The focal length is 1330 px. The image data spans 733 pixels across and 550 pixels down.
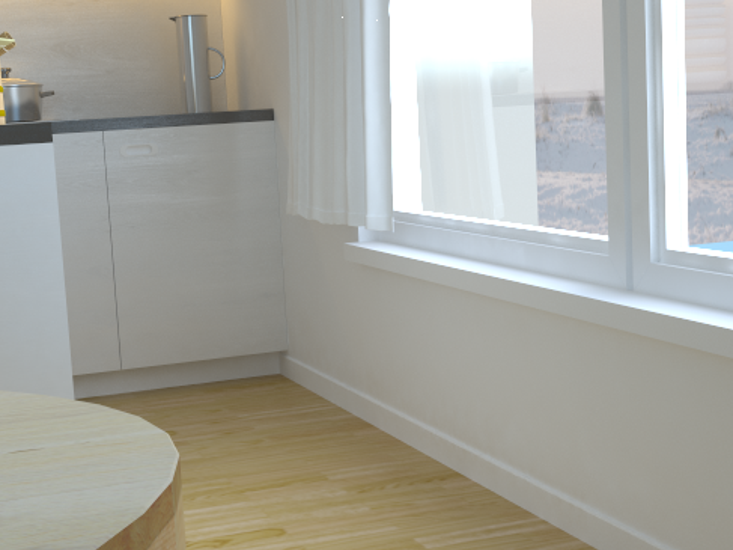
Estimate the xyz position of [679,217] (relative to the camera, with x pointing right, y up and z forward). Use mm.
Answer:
(602, 110, 2599)

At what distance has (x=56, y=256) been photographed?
103 inches

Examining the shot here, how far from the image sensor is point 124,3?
16.3 ft

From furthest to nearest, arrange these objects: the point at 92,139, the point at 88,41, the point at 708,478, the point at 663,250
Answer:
the point at 88,41 > the point at 92,139 > the point at 663,250 > the point at 708,478

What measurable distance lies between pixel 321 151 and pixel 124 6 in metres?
1.55

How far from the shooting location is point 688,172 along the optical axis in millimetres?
2560

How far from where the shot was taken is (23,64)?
15.9 ft

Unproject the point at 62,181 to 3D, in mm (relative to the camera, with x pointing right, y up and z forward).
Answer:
(-1006, 309, 4371)

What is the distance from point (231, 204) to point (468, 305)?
4.96 ft

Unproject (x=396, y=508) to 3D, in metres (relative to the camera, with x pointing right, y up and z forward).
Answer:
(0.07, -0.55, 3.15)

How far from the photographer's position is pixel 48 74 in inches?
193

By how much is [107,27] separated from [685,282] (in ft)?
9.94

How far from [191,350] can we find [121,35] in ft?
4.14

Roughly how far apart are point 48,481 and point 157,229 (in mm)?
3719

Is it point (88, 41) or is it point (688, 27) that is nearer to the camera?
point (688, 27)

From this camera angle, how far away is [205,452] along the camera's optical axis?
3.74m

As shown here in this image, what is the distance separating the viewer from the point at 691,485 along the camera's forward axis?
97.7 inches

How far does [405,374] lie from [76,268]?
4.33 feet

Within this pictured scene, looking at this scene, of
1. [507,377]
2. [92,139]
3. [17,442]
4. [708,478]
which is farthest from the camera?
[92,139]

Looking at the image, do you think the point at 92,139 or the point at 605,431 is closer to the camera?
the point at 605,431

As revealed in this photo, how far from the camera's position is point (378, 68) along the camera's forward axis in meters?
3.55

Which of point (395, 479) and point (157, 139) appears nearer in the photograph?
point (395, 479)

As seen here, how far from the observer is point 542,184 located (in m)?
3.09
